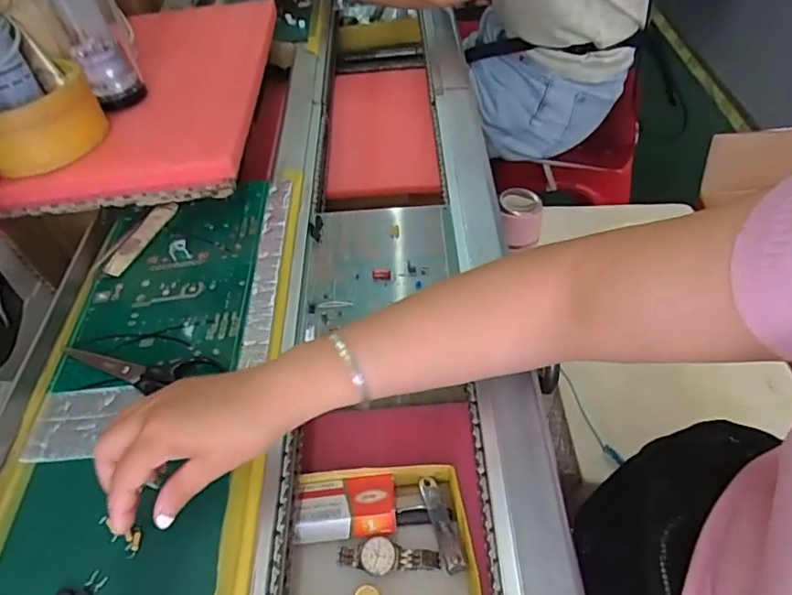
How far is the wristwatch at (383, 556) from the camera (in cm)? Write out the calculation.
Endpoints: (338, 556), (439, 556)
Real size ≈ 7.8 cm
Size in pixels = 439 - 338 = 101 px
Focal length ≈ 560 px
Depth = focal length · real size / size in pixels = 560 · 7.8 / 101 = 43.2 cm
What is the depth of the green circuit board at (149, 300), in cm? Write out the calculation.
Endpoints: (52, 390), (267, 184)
Real size ≈ 27.8 cm
Size in pixels = √((267 - 52)² + (390 - 184)²) = 298 px
Depth = focal length · real size / size in pixels = 560 · 27.8 / 298 = 52.2 cm
